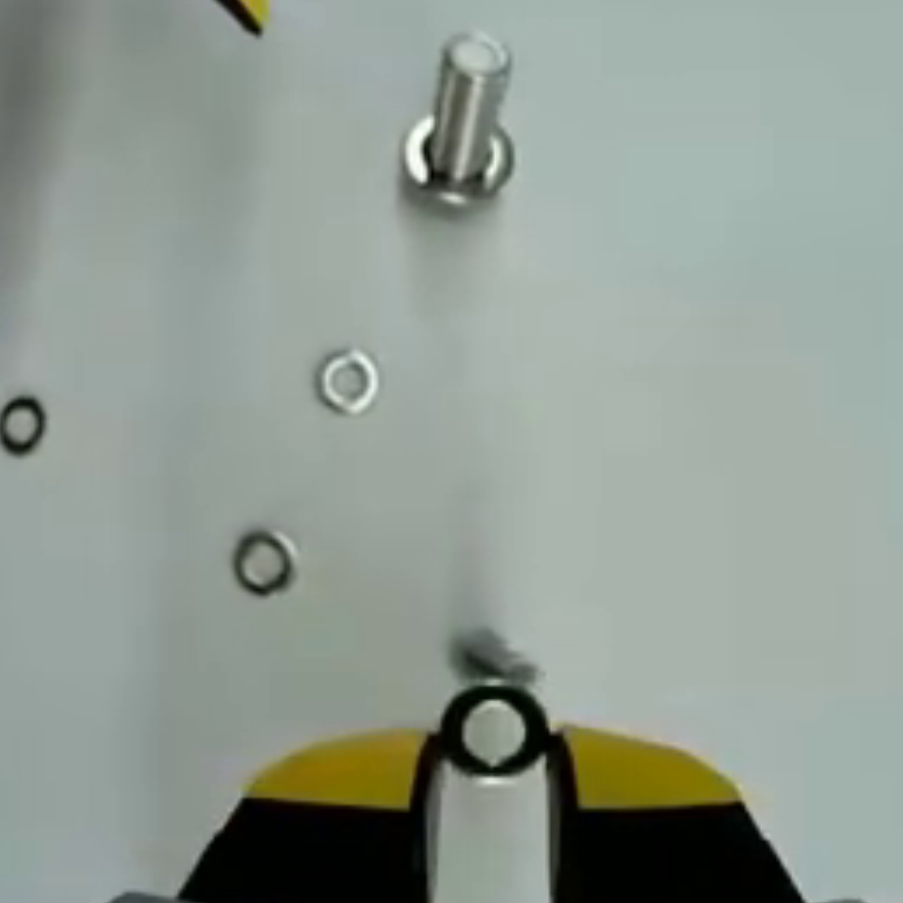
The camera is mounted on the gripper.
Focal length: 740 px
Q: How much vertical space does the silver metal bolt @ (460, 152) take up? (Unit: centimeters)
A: Approximately 7cm.
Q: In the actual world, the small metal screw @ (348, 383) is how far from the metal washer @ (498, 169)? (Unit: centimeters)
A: Approximately 8cm.
